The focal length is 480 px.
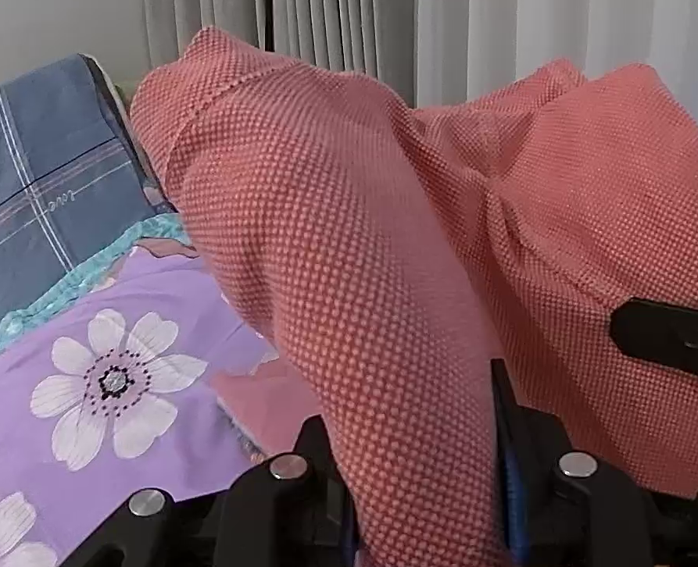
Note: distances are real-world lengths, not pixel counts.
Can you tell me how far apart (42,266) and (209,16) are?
72.5 cm

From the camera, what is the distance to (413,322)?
85mm

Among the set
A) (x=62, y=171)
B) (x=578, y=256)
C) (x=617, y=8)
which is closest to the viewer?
(x=578, y=256)

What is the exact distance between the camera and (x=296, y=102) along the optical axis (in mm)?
105

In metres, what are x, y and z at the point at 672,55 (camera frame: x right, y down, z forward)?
(0.491, -0.358, 0.564)

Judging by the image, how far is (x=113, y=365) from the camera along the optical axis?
22.03 inches

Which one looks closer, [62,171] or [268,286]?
[268,286]

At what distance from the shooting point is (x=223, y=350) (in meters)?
0.57

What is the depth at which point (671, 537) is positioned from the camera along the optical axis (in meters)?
0.05

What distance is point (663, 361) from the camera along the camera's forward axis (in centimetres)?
10.3

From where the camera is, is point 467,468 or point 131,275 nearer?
point 467,468

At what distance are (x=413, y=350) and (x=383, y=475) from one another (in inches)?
0.88

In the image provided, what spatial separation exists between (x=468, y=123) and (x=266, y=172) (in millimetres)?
95

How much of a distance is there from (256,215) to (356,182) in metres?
0.02

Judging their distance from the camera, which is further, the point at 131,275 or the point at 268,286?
the point at 131,275

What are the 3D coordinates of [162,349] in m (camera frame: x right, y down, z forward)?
(-0.241, 0.085, 0.584)

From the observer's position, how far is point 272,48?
1020 millimetres

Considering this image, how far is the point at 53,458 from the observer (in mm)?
440

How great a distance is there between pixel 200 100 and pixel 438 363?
78mm

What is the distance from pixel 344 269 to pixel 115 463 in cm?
46.5

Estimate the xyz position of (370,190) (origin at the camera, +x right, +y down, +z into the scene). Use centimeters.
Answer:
(0.4, -1.9, 10.0)

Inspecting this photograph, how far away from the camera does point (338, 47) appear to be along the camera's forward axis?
0.89 metres

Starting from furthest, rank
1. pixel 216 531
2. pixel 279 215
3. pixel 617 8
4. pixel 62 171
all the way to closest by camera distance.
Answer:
pixel 62 171 > pixel 617 8 > pixel 279 215 > pixel 216 531
